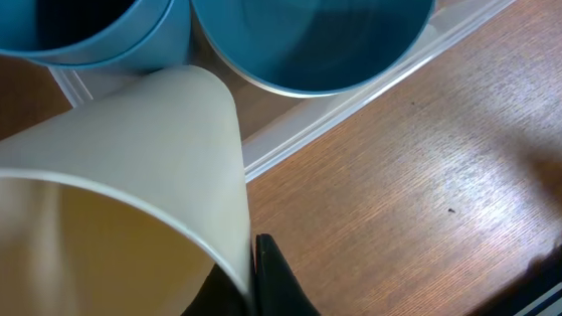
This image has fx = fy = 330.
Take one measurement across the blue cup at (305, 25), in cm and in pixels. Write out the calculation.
True size ≈ 15.0 cm
Opposite edges: (201, 25), (424, 25)
Apparent size = 424 − 201 = 223 px
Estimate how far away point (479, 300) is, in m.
0.329
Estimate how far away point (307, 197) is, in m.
0.318
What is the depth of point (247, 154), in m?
0.311
